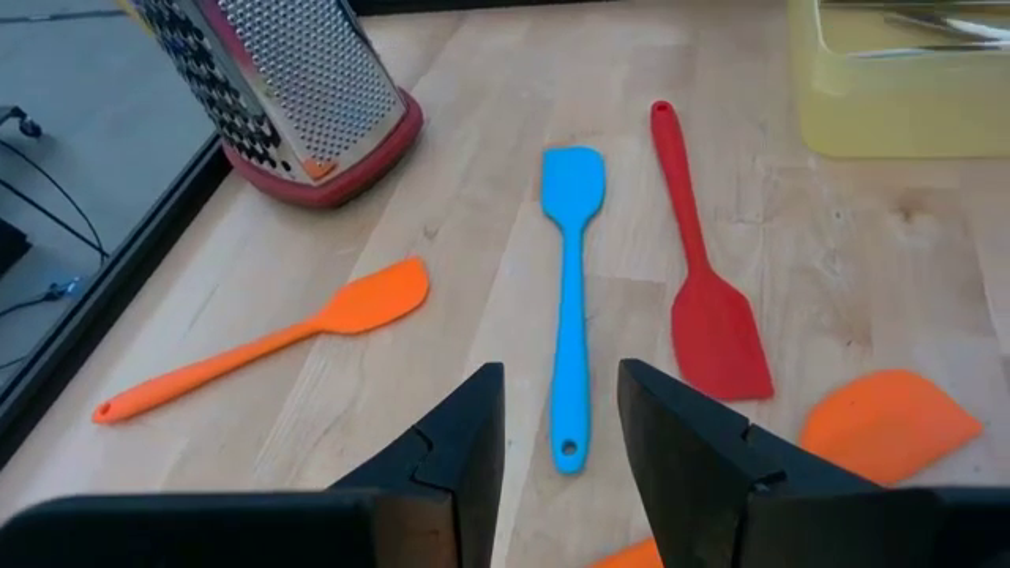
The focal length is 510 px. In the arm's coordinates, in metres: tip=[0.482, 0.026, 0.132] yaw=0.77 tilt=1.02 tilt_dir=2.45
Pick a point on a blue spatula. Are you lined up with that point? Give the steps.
Blue spatula: at (570, 284)
Where the gripper would land if lowered vertically: (591, 527)
Gap right in the picture ≈ 0.002 m
Gap up in the picture ≈ 0.120 m
Picture right, in the arm's axes = (cos(yaw), sin(yaw)) = (cos(0.77), sin(0.77)) = (0.718, 0.696)
Picture up, in the arm's axes = (-sin(yaw), cos(yaw)) = (-0.696, 0.718)
Move = gap right × picture right + gap up × picture up = 0.002 × (0.718, 0.696) + 0.120 × (-0.696, 0.718) = (-0.082, 0.088) m
Goal = tip + move = (0.482, 0.026) + (-0.082, 0.088) = (0.400, 0.114) m
Length of the move = √((-0.082)² + 0.088²) = 0.120 m
Lined up (within 0.02 m)? 0.120 ≥ 0.02, so no
